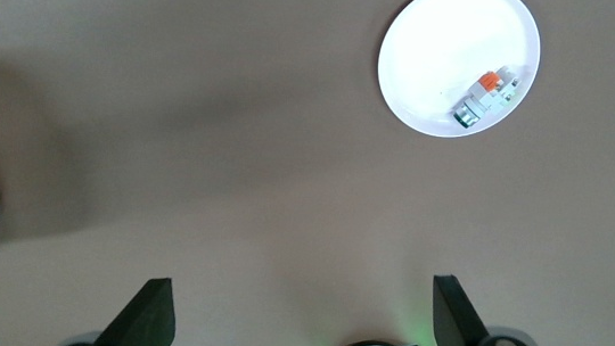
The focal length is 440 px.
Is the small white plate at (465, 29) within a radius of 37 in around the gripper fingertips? Yes.
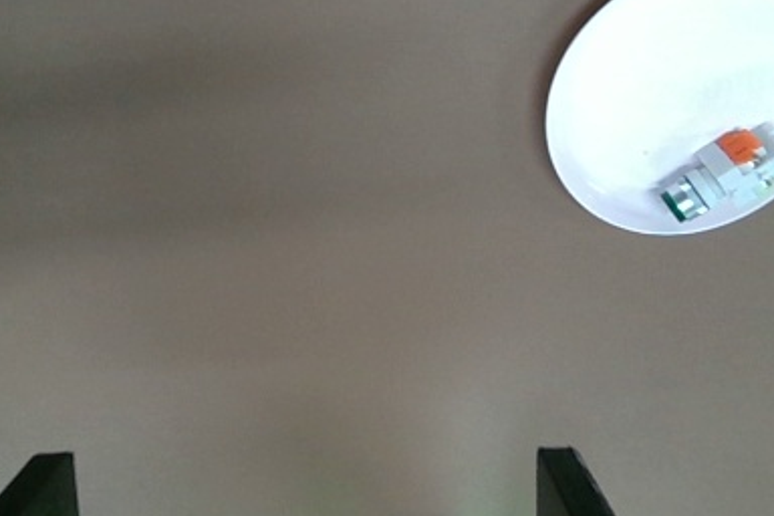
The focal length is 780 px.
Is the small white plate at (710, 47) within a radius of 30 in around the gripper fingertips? Yes.
